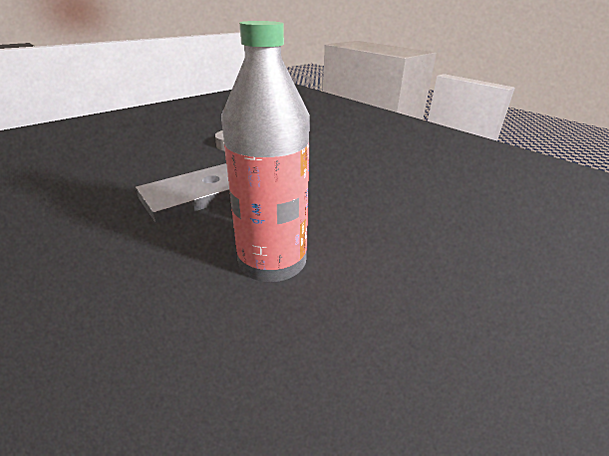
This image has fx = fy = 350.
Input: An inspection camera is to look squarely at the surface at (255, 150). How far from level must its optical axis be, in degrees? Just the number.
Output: 0
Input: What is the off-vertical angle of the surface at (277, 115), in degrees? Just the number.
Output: 27
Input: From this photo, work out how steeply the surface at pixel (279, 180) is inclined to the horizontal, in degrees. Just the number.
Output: 90
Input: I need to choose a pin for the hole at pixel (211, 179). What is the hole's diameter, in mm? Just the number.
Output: 22
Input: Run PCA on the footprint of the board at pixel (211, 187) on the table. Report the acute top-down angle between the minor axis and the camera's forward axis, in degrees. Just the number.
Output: 36
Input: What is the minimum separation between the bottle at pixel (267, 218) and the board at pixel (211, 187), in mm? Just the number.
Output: 94
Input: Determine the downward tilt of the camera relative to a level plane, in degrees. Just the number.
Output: 35
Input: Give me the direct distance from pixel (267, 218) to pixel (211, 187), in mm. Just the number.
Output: 182
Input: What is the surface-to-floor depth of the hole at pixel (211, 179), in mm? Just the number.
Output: 10
